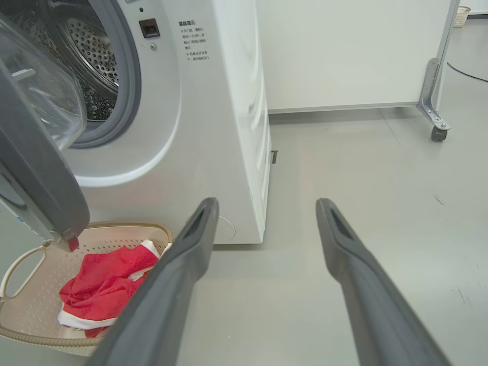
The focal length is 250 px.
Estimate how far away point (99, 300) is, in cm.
43.0
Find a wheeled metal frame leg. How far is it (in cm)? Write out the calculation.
Location: (425, 104)
Edge pixels: (426, 70), (437, 140)
Size in the image = √((437 − 426)² + (140 − 70)²) = 71 px
Physical size ≈ 24.9 cm
Depth = focal length × physical size ÷ size in the image = 250 × 24.9 ÷ 71 = 87.7 cm
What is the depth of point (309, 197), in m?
0.725
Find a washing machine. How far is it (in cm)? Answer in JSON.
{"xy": [120, 143], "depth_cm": 43.8}
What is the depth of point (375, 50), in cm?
82.4
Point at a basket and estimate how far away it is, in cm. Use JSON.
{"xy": [23, 313], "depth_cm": 41.9}
